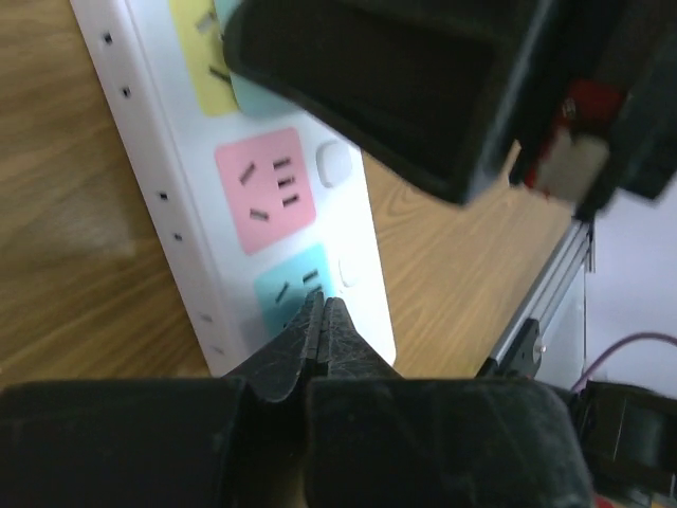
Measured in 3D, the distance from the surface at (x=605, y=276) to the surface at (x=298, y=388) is 65.5 centimetres.
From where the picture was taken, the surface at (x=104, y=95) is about 12.1 centimetres away.
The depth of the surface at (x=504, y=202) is 35.7 centimetres.
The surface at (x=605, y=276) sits 59.7 centimetres from the camera.
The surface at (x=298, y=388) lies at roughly 7.3 centimetres from the camera.
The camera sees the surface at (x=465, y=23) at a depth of 6.0 centimetres.
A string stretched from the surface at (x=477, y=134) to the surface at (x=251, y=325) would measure 9.9 centimetres.
